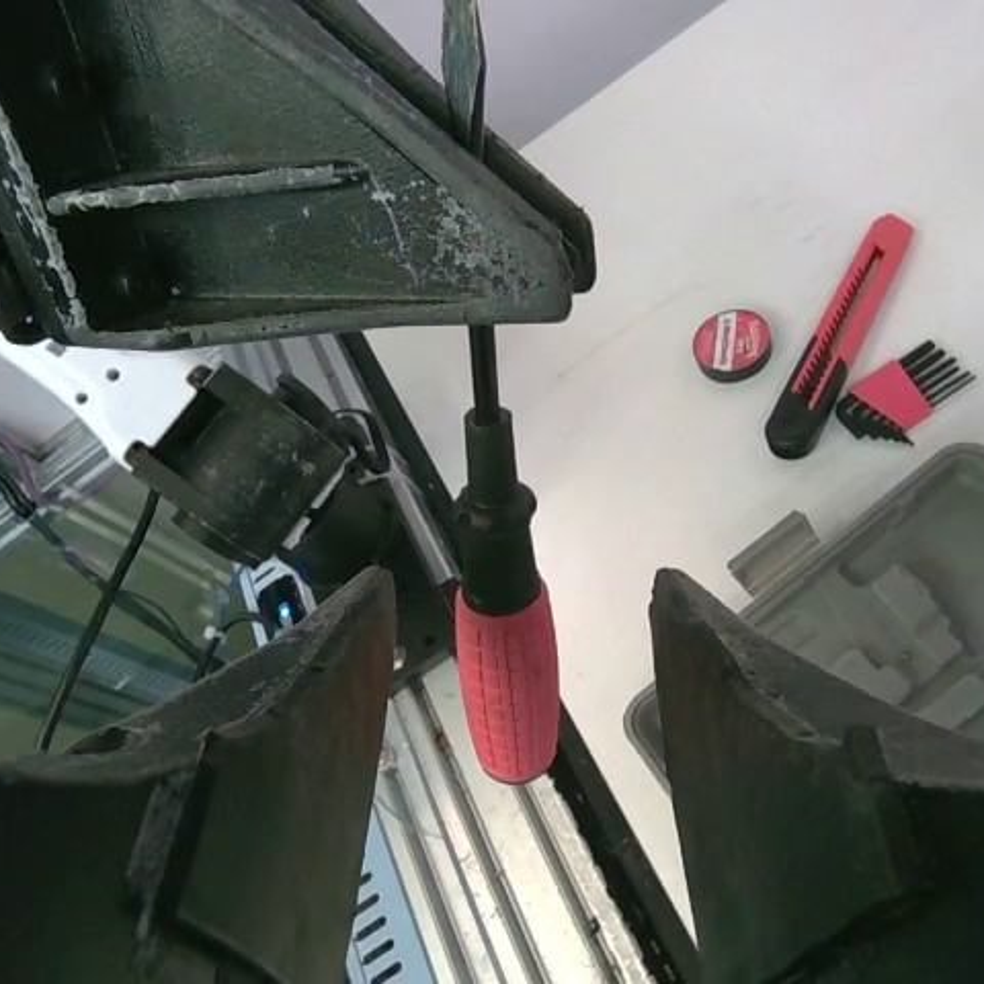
Prompt: How far are the tips of the gripper jaws from the long screwdriver?
Response: About 0.013 m.

Prompt: In the left-right direction, how far is the round red disc from the fingers?
Response: It's 0.115 m to the right.

Prompt: how far away is the round red disc from the camera in this shot
Response: I'd estimate 0.444 m.

